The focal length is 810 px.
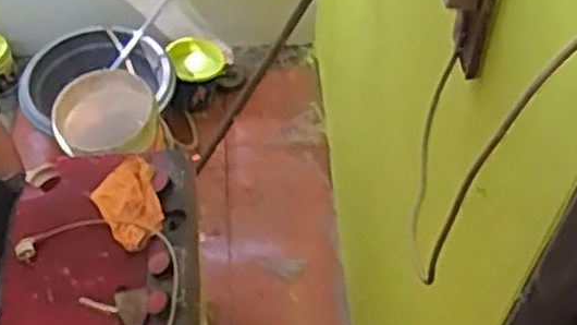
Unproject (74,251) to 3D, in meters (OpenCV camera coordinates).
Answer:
(-0.491, 0.204, 1.846)

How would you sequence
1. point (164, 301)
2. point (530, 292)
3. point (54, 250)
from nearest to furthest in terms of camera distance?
point (530, 292) < point (164, 301) < point (54, 250)

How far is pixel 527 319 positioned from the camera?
1009mm

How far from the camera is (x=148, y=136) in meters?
2.351

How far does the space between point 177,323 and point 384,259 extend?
3.558 feet

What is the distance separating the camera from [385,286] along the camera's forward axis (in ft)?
8.426

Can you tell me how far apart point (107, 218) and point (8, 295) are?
27.3 centimetres

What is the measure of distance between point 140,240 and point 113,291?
135mm

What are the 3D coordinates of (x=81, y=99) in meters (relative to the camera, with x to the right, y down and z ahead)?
(-0.661, -0.199, 2.573)

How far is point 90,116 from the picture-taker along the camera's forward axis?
262.4 cm

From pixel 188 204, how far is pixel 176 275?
17.9 cm

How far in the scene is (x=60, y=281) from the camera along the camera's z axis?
173.9 cm

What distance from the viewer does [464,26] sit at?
1.109 meters

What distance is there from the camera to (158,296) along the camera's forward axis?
5.561ft

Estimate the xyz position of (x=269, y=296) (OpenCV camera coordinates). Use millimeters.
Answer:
(-62, 430, 2592)

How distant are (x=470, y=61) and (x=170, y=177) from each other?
909mm

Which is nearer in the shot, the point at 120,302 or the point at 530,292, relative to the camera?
the point at 530,292

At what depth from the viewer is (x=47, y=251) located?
1859mm

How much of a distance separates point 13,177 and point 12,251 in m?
0.698

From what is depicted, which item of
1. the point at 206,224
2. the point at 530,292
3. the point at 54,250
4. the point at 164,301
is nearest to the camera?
the point at 530,292

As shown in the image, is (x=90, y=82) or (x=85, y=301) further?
(x=90, y=82)

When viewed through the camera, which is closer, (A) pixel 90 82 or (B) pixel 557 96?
(B) pixel 557 96

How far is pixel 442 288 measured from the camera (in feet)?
7.632
